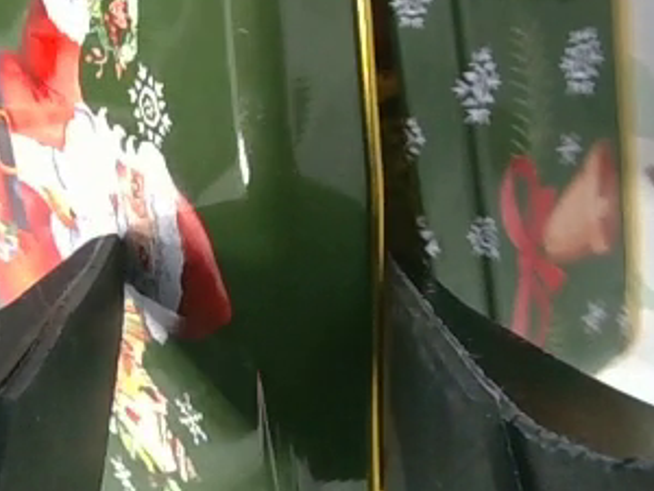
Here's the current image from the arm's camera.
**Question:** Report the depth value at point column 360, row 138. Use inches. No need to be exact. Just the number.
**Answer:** 4

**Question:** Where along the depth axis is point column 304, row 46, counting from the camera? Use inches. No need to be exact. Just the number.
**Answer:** 4

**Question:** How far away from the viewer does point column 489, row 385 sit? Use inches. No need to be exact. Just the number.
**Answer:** 3

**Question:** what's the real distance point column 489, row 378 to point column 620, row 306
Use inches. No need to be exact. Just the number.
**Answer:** 3

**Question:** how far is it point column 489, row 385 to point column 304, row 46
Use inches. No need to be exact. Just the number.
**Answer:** 2

